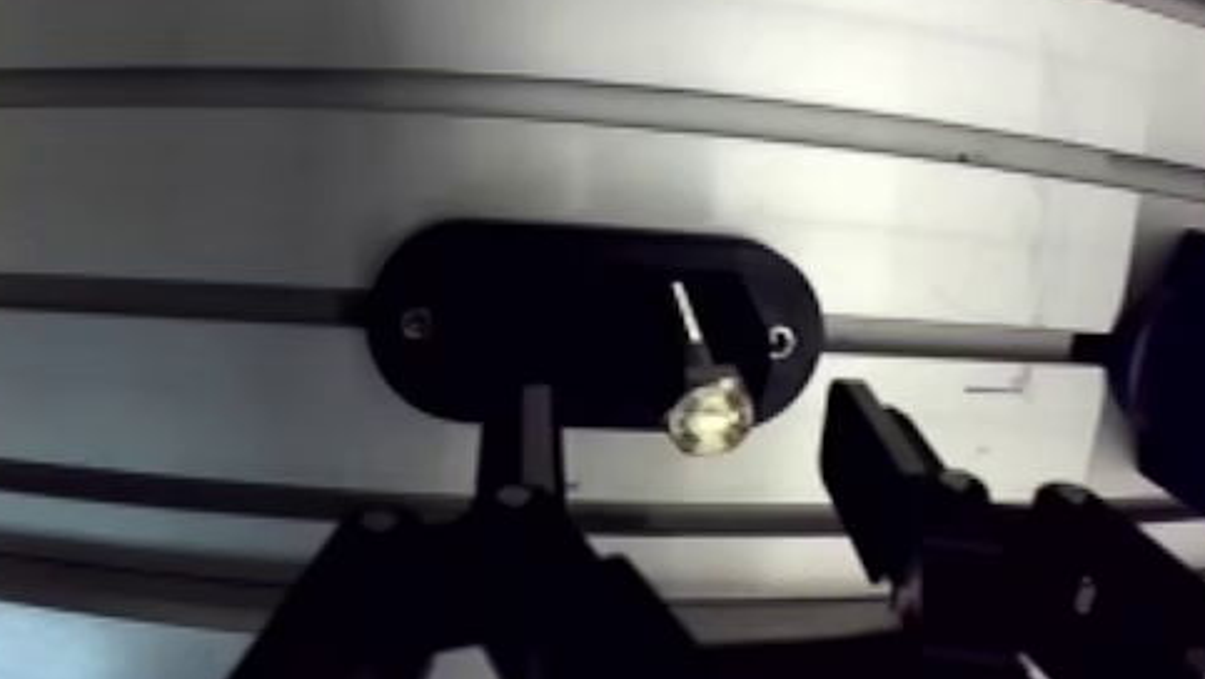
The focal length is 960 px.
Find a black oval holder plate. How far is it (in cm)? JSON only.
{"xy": [515, 305], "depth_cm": 20.6}
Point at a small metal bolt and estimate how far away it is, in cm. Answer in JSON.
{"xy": [782, 338], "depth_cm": 21.7}
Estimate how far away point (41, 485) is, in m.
0.227
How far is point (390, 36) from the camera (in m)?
0.203
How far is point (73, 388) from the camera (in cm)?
21.9
